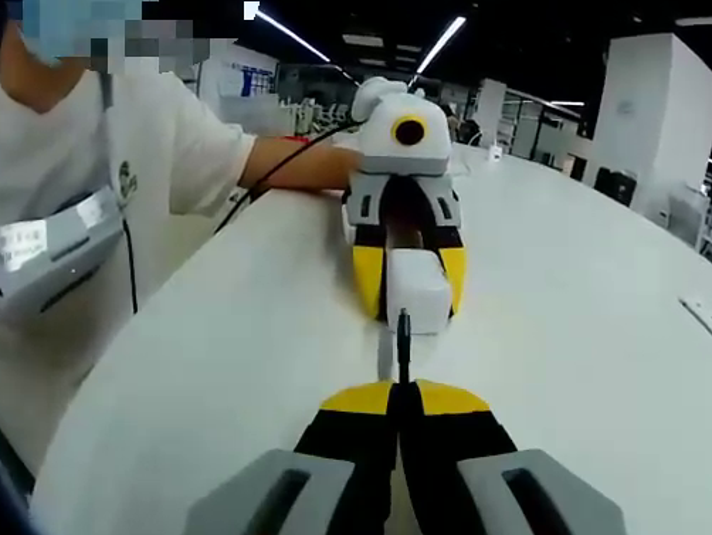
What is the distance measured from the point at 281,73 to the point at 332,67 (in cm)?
112.1

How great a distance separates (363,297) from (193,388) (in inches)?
4.73

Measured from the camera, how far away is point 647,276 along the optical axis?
0.944ft

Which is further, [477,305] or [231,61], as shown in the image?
[231,61]

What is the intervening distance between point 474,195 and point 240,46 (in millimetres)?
6227

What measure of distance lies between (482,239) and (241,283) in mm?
267

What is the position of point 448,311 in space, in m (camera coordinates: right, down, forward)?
(0.056, 0.027, 0.176)

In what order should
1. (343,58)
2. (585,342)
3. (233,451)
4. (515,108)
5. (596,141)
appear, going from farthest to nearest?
(343,58) > (515,108) > (596,141) > (585,342) > (233,451)

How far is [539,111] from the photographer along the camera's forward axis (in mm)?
4522

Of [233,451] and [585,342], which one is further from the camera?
[585,342]

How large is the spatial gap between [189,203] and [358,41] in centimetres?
653.4

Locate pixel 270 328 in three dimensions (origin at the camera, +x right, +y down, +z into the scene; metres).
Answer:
(-0.052, 0.037, 0.174)

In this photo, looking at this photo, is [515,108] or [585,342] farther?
[515,108]

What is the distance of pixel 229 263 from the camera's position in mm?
232

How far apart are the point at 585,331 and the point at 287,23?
6.035 metres

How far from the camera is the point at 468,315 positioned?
201 mm

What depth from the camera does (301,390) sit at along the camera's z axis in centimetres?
13.8

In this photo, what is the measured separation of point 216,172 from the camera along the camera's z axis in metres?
0.358

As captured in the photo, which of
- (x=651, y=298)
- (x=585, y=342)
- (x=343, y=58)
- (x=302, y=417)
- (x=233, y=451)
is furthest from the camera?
(x=343, y=58)

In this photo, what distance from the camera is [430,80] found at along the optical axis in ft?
17.213

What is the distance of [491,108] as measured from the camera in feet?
16.605

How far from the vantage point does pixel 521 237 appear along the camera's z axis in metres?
0.354

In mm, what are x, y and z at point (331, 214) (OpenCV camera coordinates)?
(-30, -61, 347)
